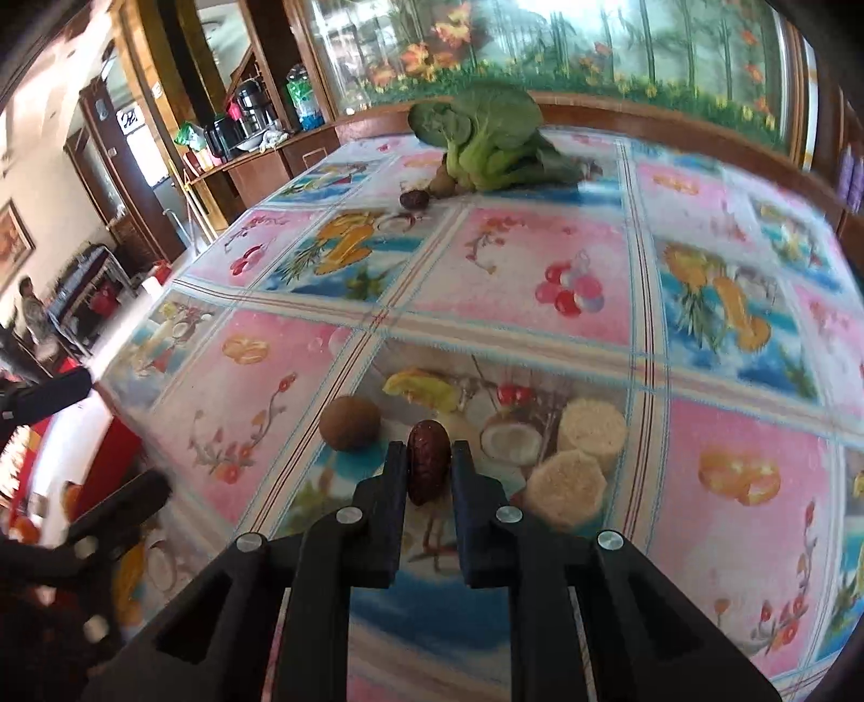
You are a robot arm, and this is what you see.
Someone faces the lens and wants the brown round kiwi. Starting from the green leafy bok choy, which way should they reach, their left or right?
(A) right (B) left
(A) right
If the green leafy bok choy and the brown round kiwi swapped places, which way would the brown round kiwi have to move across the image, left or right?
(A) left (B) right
(B) right
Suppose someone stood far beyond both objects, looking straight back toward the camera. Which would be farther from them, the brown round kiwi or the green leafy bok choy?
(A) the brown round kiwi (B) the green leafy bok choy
(A) the brown round kiwi
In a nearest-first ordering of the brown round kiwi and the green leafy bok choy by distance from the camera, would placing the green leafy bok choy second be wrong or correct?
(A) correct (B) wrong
(A) correct
